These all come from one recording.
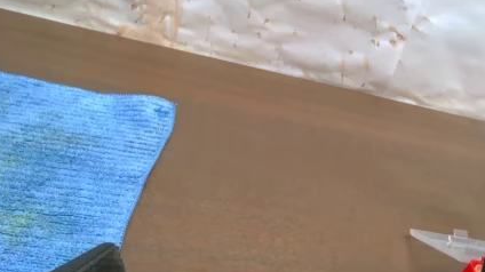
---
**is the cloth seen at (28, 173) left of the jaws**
yes

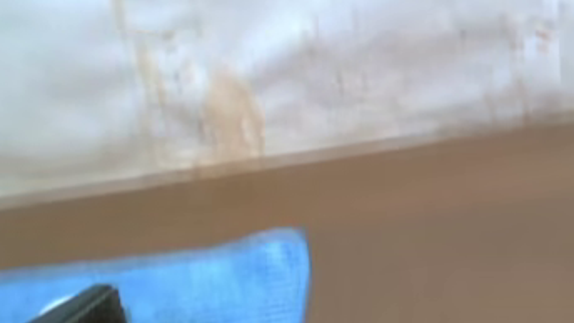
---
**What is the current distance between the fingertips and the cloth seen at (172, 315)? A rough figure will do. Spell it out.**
fourteen inches

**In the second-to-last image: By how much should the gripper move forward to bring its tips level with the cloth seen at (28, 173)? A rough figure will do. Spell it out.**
six inches

